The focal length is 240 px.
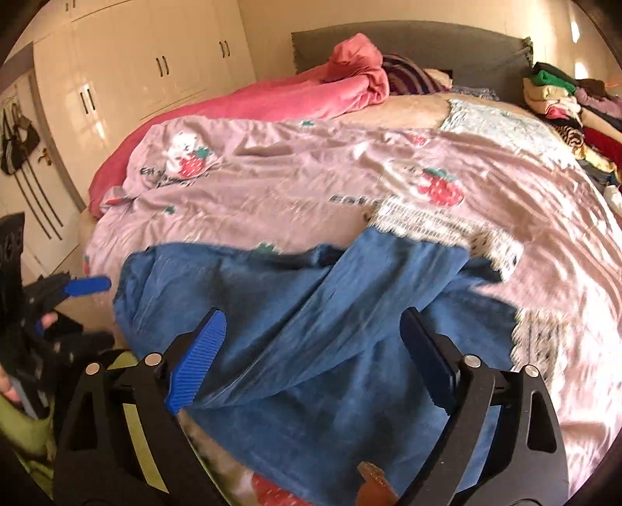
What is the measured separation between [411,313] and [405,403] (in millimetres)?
91

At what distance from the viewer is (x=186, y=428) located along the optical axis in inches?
6.50

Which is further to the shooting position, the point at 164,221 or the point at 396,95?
the point at 396,95

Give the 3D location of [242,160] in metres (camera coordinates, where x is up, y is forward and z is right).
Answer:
(0.206, 0.522, -0.161)

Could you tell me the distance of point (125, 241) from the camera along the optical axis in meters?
0.38

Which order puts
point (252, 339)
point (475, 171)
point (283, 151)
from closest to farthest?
point (252, 339) < point (475, 171) < point (283, 151)

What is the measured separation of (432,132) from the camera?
0.53m

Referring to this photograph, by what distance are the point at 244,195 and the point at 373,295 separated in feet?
1.00

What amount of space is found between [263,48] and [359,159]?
2.73 metres

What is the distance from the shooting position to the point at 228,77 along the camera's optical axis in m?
2.09

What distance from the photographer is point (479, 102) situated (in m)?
0.93

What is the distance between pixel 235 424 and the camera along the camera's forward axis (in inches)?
5.96

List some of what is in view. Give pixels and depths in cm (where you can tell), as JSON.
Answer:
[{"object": "white patterned cloth", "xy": [504, 132]}, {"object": "pants", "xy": [311, 331], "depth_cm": 18.4}]

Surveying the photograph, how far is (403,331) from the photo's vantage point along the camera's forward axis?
103 mm

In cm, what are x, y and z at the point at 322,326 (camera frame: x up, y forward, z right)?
(-6.2, 18.4, 1.0)

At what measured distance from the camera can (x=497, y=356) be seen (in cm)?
13.8

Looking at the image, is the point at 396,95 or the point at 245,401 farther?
the point at 396,95

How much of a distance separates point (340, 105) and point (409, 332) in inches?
35.38
